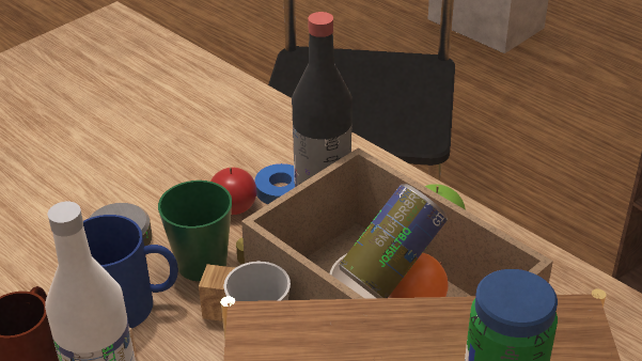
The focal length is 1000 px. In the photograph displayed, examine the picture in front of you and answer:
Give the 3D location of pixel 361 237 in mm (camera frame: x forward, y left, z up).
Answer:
(1122, -45, -64)

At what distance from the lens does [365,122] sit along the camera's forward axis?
89.19 inches

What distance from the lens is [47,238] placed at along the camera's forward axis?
1.341 metres

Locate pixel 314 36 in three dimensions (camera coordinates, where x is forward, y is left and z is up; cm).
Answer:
(119.3, 0.8, 17.1)

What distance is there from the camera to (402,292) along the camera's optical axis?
114.3 centimetres

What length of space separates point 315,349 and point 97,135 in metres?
0.802

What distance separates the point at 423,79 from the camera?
7.869ft

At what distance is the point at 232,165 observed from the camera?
1461 millimetres

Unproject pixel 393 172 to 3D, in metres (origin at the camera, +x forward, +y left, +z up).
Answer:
(1.251, -0.090, 0.010)

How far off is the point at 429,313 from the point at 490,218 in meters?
0.532

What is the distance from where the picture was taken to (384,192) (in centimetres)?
127.9

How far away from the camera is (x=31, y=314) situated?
1.142 m

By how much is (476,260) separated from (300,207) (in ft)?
0.734

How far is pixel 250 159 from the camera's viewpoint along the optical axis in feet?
4.824

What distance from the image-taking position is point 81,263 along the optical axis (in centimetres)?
94.5
